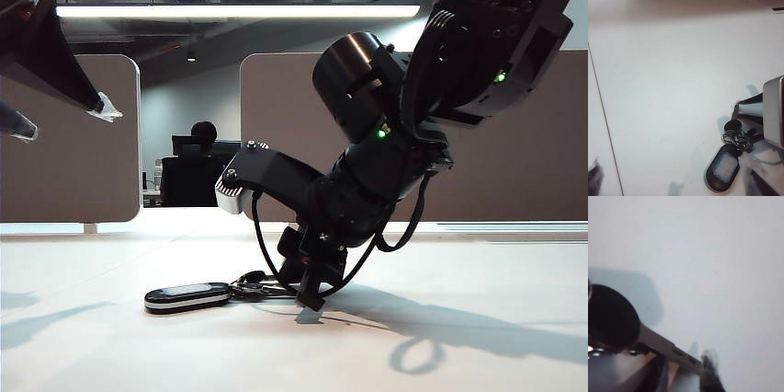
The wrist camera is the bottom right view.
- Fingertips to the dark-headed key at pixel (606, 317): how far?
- 3.6 cm
